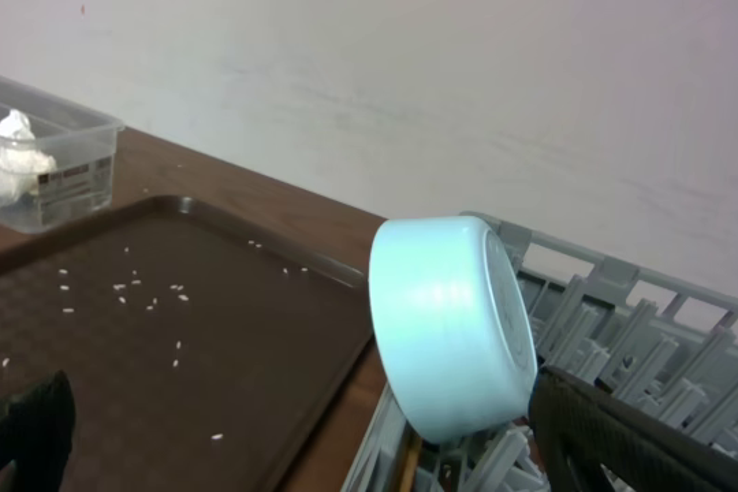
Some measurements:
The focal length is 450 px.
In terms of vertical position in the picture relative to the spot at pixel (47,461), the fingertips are further up.
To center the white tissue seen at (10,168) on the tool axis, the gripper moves 259 millimetres left and 28 millimetres down.
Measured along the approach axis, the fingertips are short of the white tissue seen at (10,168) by 303 millimetres.
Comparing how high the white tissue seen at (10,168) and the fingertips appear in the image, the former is higher.
